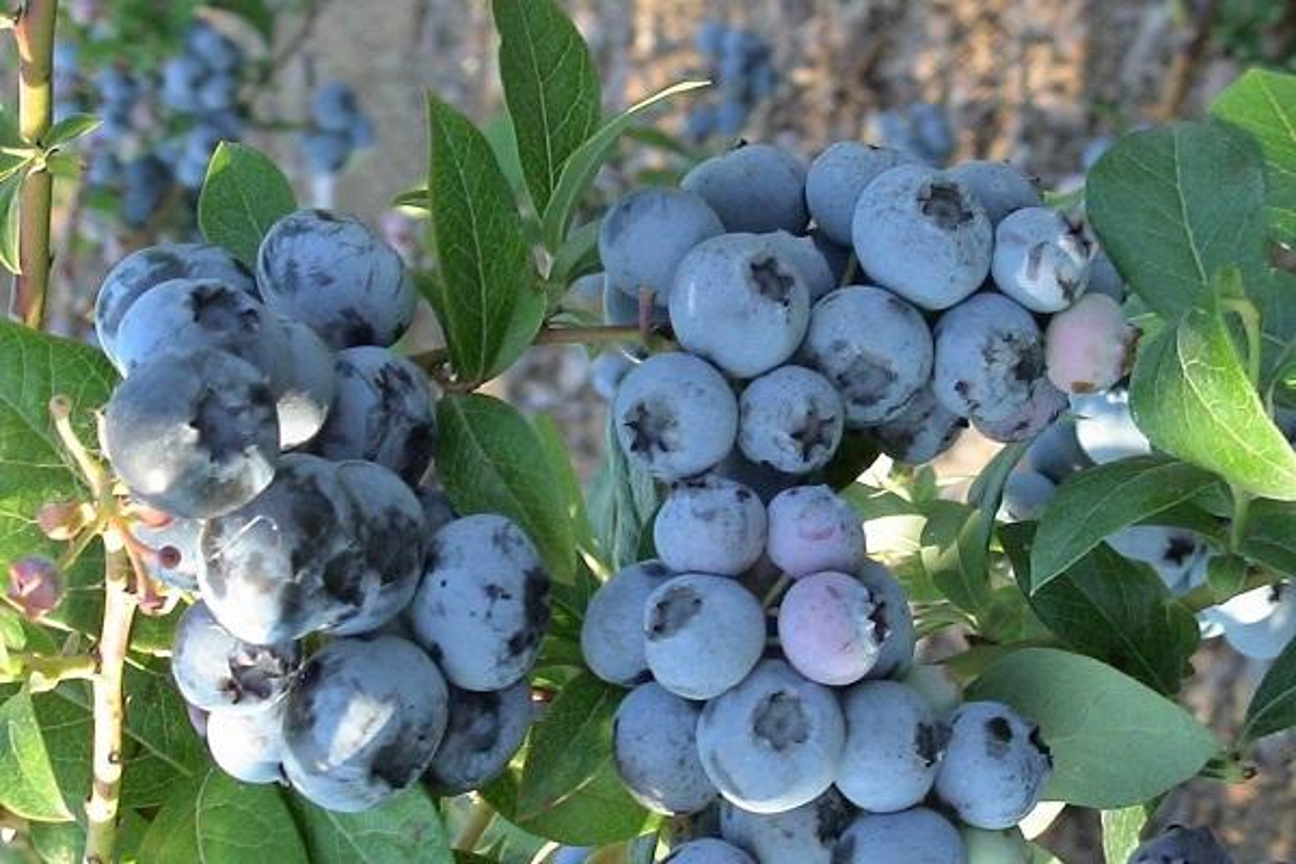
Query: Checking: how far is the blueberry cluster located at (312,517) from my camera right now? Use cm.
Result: 25.6 cm
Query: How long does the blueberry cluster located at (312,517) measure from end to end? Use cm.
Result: 5.8 cm
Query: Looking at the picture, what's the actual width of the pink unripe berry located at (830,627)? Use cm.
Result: 1.1 cm
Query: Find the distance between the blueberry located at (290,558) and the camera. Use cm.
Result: 25.3 cm
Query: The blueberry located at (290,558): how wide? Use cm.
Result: 1.7 cm
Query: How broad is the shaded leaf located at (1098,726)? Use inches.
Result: 0.6 in
